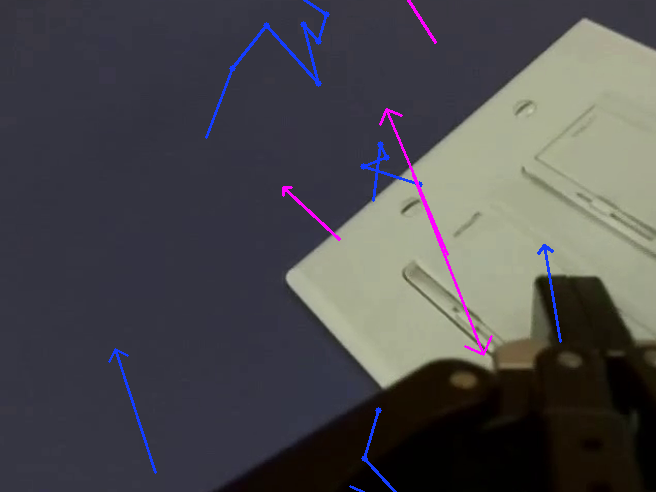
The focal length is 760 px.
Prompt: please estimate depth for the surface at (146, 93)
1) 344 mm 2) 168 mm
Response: 1) 344 mm

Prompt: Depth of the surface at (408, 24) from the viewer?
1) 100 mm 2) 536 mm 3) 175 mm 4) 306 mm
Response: 4) 306 mm

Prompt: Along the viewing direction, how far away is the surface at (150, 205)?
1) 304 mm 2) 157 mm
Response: 1) 304 mm

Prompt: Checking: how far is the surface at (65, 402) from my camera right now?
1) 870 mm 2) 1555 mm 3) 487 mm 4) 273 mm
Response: 4) 273 mm

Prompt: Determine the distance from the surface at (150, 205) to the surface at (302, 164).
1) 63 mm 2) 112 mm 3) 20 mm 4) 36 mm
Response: 1) 63 mm

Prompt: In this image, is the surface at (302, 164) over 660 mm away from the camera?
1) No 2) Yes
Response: 1) No

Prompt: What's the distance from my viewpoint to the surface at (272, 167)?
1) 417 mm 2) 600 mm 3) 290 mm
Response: 3) 290 mm

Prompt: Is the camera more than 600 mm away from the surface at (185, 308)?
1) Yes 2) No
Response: 2) No

